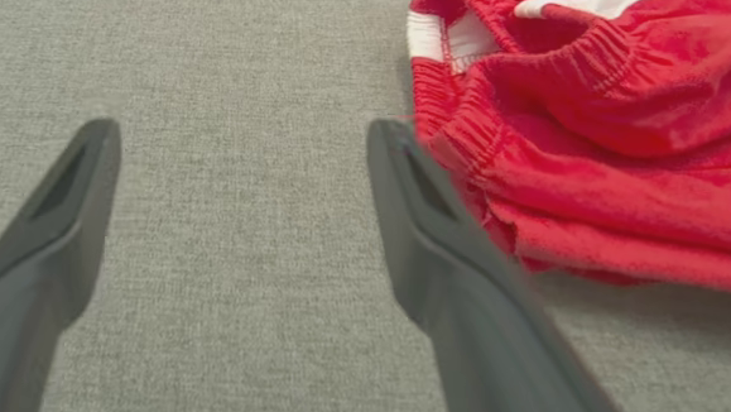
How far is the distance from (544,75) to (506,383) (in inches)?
5.81

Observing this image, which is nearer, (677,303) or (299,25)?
(677,303)

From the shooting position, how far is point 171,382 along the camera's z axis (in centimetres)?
16.7

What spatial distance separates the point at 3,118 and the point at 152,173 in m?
0.07

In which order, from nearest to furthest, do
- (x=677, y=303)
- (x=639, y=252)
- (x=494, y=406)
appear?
(x=494, y=406) < (x=639, y=252) < (x=677, y=303)

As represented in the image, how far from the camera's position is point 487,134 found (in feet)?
0.66

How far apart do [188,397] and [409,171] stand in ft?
0.34

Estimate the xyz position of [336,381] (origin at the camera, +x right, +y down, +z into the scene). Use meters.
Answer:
(-0.008, 0.046, 0.178)

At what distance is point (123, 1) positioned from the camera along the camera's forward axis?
0.26 metres

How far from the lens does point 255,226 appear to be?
0.20 meters

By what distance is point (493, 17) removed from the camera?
230mm

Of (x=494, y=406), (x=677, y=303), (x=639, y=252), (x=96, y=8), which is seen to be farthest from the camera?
(x=96, y=8)

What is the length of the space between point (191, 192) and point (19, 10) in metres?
0.14

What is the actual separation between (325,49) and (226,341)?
13.5 cm

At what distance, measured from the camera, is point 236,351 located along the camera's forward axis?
0.17m

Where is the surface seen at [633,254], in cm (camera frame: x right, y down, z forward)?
(7.1, 1.2, 19.0)

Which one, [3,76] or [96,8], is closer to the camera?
[3,76]

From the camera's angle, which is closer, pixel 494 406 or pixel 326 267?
pixel 494 406

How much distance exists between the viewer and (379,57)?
0.858 ft

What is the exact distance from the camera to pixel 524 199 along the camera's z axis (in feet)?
0.65

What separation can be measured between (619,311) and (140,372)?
0.456ft

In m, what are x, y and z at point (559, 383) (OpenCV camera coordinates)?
(0.019, 0.017, 0.071)

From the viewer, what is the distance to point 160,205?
0.644ft
